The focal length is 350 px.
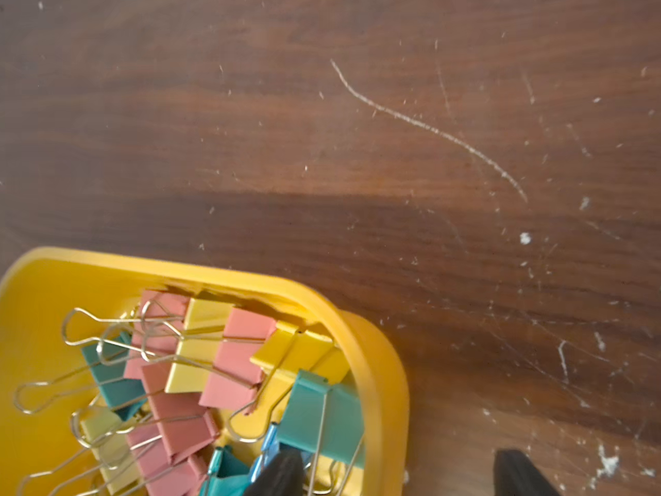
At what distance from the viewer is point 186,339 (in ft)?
0.67

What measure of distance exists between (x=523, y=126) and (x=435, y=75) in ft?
0.19

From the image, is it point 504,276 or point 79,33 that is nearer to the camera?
point 504,276

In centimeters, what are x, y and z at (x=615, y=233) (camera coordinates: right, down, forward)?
(12.2, -0.6, 13.3)

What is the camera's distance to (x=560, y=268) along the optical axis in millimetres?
141

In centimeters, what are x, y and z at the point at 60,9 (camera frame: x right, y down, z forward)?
(-27.9, -23.1, 42.9)

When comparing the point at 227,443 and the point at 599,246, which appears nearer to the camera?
the point at 599,246

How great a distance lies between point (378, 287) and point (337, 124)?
3.88 inches

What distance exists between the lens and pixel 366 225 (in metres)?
0.19

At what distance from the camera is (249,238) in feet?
0.77

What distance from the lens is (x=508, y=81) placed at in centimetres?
17.0

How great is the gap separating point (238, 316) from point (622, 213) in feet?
0.63

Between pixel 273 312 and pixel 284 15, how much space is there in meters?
0.19

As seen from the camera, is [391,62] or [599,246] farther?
[391,62]

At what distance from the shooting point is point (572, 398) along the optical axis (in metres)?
0.13

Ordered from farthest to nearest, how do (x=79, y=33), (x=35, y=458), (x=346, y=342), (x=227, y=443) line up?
(x=79, y=33) > (x=35, y=458) > (x=227, y=443) > (x=346, y=342)

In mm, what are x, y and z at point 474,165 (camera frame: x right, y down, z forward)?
(73, -39, 170)

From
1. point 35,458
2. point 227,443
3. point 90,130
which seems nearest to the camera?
point 227,443

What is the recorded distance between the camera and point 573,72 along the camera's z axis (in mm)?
156

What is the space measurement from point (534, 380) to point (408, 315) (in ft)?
0.21

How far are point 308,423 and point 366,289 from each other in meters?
0.07

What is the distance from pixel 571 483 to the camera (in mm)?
122

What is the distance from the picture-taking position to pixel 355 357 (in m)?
0.11
